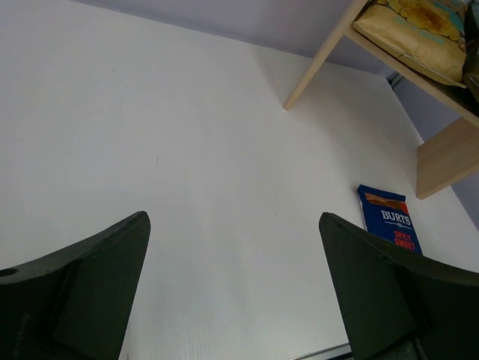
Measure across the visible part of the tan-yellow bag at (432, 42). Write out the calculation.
Real size ≈ 15.5 cm
Edge pixels: (373, 41), (464, 43)
Size in the image = √((464 − 373)² + (43 − 41)²) = 91 px
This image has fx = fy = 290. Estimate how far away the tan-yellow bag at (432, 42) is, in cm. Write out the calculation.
Distance from the camera = focal length × real size ÷ size in the image = 290 × 15.5 ÷ 91 = 49.4 cm
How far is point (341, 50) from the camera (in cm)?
85.4
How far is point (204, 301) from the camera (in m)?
0.388
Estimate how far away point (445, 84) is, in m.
0.491
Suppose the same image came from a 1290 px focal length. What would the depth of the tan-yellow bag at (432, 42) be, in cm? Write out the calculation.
Distance from the camera = focal length × real size ÷ size in the image = 1290 × 15.5 ÷ 91 = 219.7 cm
